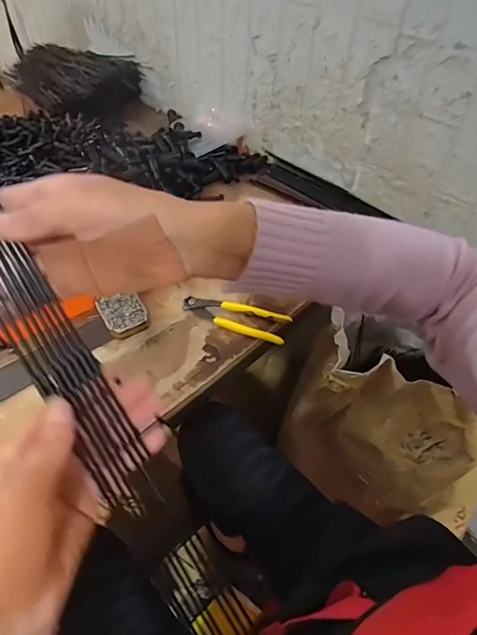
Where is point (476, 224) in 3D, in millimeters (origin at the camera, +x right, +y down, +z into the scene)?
(380, -149, 640)

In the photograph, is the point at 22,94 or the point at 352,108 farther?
the point at 22,94

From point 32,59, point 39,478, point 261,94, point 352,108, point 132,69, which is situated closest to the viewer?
point 39,478

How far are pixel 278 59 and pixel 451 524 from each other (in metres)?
0.979

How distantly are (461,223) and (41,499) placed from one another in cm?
69.8

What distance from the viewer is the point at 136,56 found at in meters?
1.014

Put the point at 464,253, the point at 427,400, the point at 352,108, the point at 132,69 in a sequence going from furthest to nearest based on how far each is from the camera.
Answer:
the point at 132,69, the point at 352,108, the point at 427,400, the point at 464,253

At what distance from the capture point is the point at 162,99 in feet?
3.394

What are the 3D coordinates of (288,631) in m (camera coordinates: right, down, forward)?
(0.055, 0.347, 0.442)

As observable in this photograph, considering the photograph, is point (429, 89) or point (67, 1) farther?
point (67, 1)

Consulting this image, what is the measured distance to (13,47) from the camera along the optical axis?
4.416 feet

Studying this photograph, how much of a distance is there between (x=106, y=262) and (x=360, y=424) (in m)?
0.534

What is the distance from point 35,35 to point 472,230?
1.440 meters

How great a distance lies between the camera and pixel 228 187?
2.725 feet

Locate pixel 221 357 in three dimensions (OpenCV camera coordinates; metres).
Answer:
(-0.023, 0.056, 0.563)

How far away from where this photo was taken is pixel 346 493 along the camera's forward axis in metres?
0.745

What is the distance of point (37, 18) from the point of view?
1253 mm

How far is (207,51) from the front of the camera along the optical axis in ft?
2.742

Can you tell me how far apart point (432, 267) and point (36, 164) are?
71.3 cm

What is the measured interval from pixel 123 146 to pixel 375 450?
0.735 m

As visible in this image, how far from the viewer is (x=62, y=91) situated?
0.999 meters

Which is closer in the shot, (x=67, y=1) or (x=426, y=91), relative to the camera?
(x=426, y=91)

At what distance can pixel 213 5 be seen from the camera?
2.512 feet
